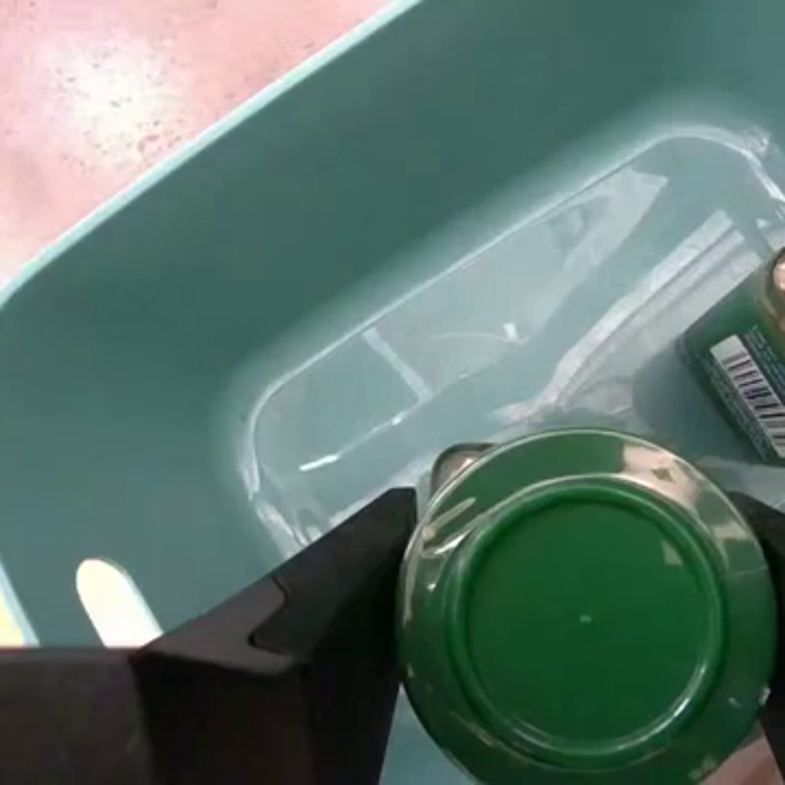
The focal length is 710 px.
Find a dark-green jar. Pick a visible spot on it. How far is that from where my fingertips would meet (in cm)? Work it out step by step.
Where the fingertips would meet: at (547, 522), depth ≈ 11.0 cm
Dark-green jar: at (585, 622), depth ≈ 7.7 cm
Forward = object depth - fingertip depth = 7.7 - 11.0 = -3.3 cm
Right of the fingertips ≈ 0.1 cm
Down from the fingertips ≈ 0.5 cm
Total distance = √(forward² + right² + down²) = √((-3.3)² + 0.1² + 0.5²) = 3.3 cm
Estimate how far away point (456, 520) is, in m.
0.08
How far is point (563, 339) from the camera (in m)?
0.19
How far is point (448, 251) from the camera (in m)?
0.20
